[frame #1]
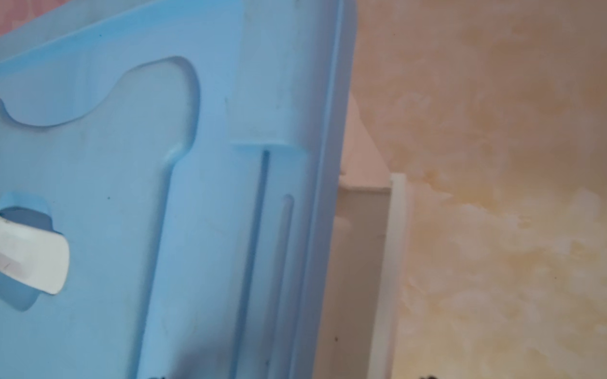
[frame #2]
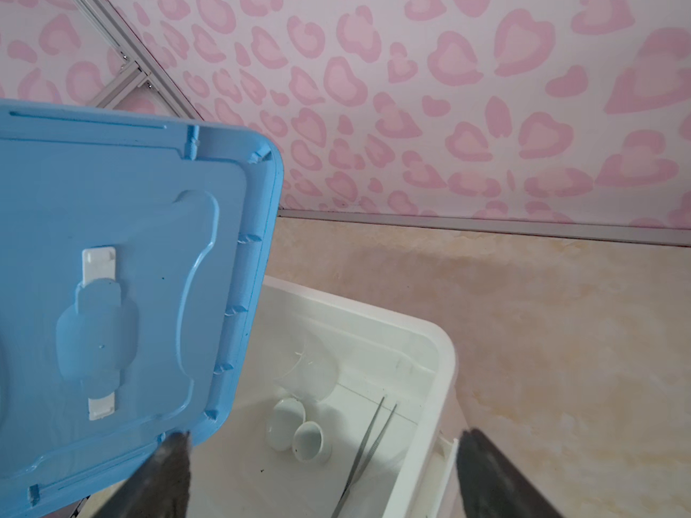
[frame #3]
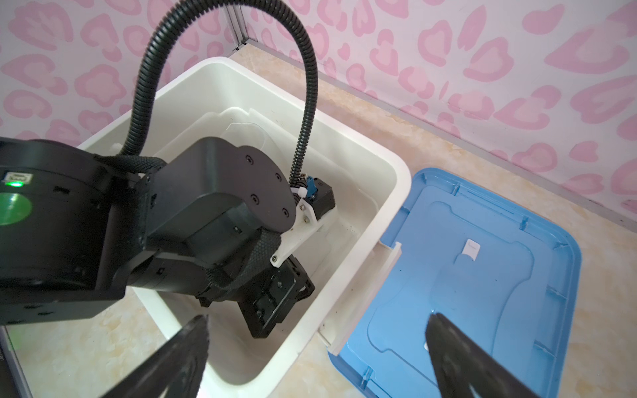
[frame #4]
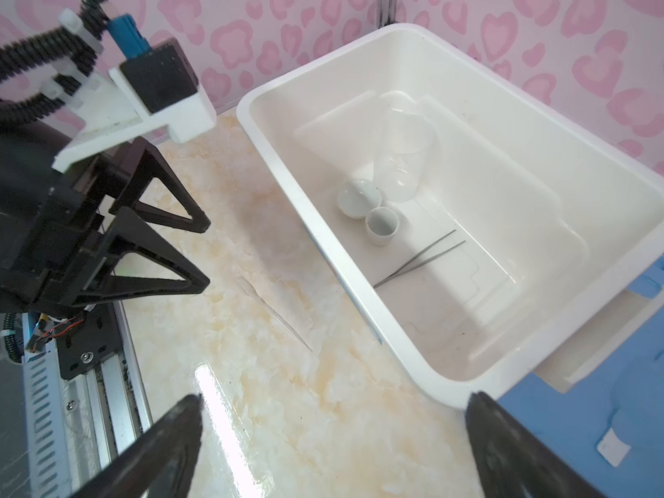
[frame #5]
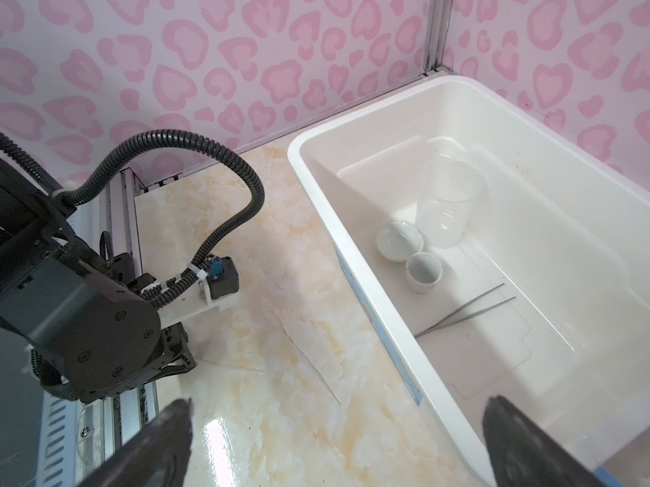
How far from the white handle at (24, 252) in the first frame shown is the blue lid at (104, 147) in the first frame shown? 2.8 in
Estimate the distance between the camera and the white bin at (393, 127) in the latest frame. 14.2 in
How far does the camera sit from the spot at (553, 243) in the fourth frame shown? 11.2 in
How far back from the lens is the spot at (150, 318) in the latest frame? 8.3 in
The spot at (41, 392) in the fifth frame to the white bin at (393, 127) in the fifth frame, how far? 20.8 in
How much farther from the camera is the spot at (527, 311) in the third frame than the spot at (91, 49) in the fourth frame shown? 6.1 in
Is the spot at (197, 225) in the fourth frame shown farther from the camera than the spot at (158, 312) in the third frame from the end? Yes
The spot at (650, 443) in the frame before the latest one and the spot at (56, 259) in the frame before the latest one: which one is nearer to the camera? The spot at (56, 259) in the frame before the latest one
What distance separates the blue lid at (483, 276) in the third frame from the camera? 12.6 in
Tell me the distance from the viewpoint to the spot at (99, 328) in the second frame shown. 9.0 in
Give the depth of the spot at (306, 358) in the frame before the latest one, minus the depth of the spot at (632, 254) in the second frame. -4.0 in
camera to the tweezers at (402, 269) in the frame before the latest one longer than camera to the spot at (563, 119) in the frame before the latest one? Yes
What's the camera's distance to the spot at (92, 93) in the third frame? 19.9 in
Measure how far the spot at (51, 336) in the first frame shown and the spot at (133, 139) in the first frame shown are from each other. 3.5 in
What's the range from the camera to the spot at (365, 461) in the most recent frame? 11.9 in
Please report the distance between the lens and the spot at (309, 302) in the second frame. 15.8 in
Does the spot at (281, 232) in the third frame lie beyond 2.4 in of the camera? Yes
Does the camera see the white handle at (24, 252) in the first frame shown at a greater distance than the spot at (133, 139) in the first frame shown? Yes
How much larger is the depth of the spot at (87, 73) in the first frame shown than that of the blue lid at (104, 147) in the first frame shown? 0.8 in
